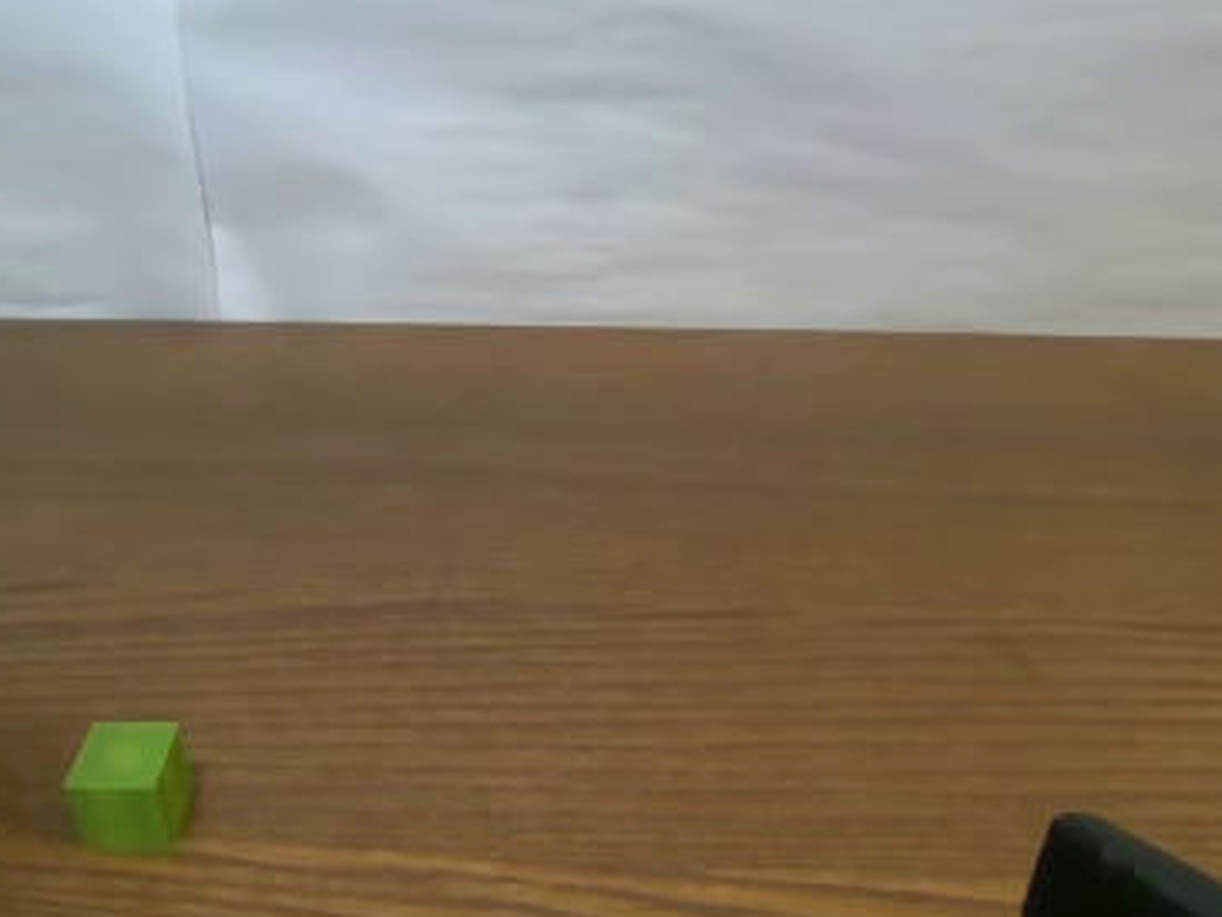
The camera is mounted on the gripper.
How wide do my fingers need to spread to hold the green cube @ [129, 784]?
A: 36 millimetres B: 52 millimetres
-> A
If I'm looking through this camera, how far away is the green cube @ [129, 784]?
A: 305 millimetres B: 141 millimetres
-> A
